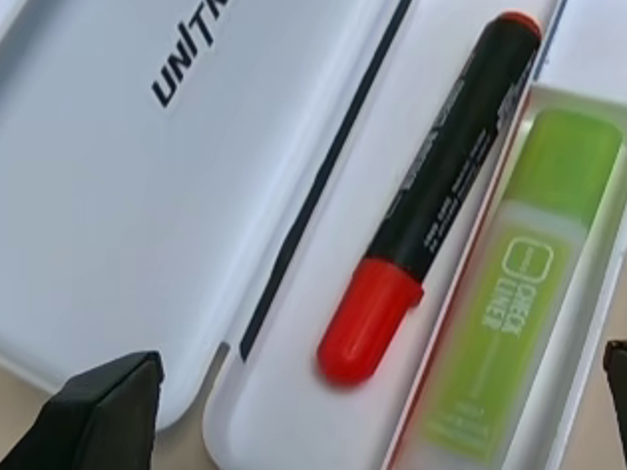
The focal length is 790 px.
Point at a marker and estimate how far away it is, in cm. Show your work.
Position in the image: (387, 287)
Edge pixels: (403, 185), (456, 212)
Size in the image = sqrt((456 - 403)^2 + (212 - 185)^2) = 59 px
Actual size ≈ 1.6 cm
Distance = focal length * actual size / size in the image = 790 * 1.6 / 59 = 21.4 cm
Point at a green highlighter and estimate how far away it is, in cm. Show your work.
Position in the image: (496, 333)
Edge pixels: (464, 282), (556, 317)
Size in the image = sqrt((556 - 464)^2 + (317 - 282)^2) = 98 px
Actual size ≈ 2.5 cm
Distance = focal length * actual size / size in the image = 790 * 2.5 / 98 = 20.2 cm
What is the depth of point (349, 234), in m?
0.22
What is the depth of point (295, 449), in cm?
19.9
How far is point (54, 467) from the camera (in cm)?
8.7
